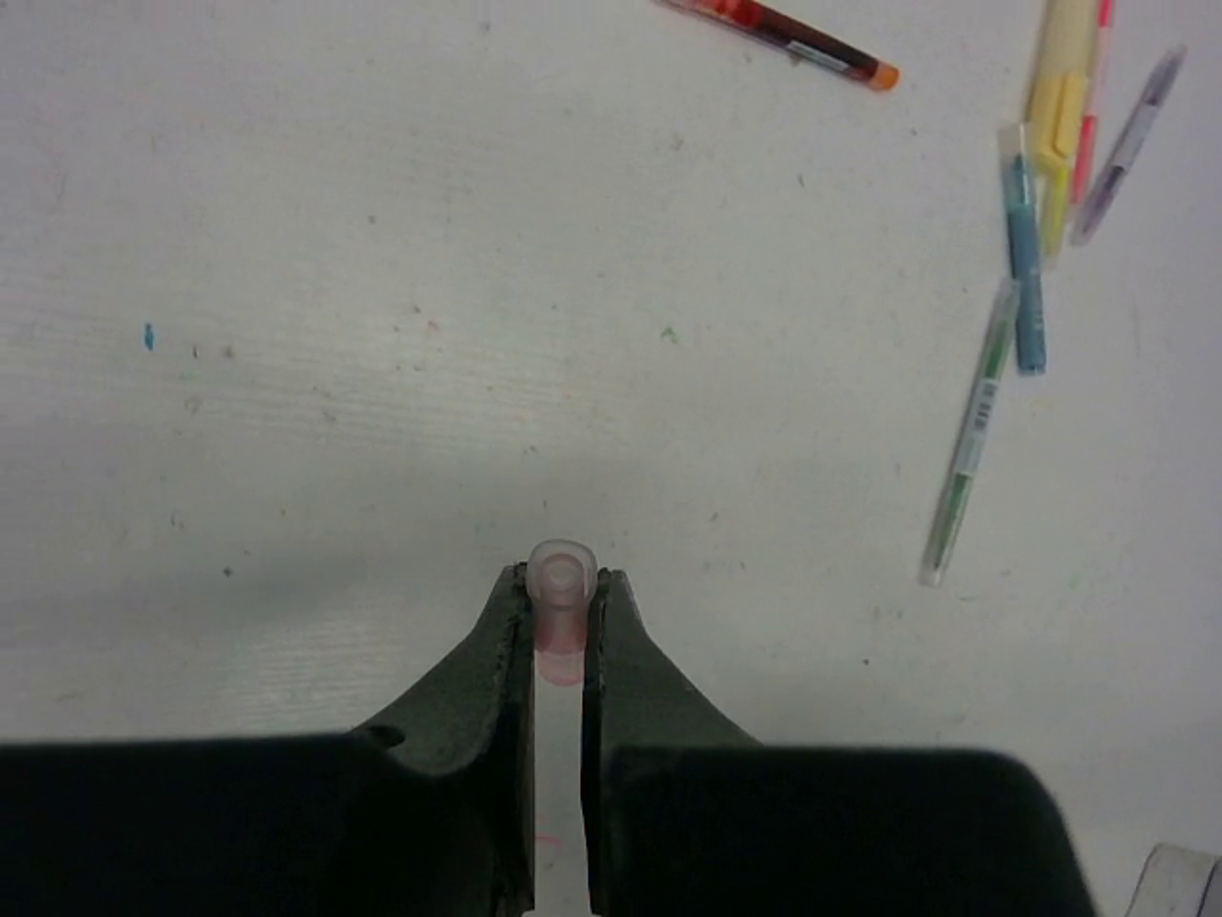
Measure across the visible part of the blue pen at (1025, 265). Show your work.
Actual size ≈ 12.1 cm
Edges: (1014, 125), (1034, 372)
Size in the image = √((1034 − 1014)² + (372 − 125)²) = 248 px
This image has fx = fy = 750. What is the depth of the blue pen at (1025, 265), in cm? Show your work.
Distance from the camera = focal length × actual size ÷ size in the image = 750 × 12.1 ÷ 248 = 36.6 cm
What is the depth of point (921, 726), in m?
0.34
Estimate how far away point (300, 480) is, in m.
0.21
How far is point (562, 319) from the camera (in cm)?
24.5
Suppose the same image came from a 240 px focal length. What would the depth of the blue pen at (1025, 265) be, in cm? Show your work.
Distance from the camera = focal length × actual size ÷ size in the image = 240 × 12.1 ÷ 248 = 11.7 cm
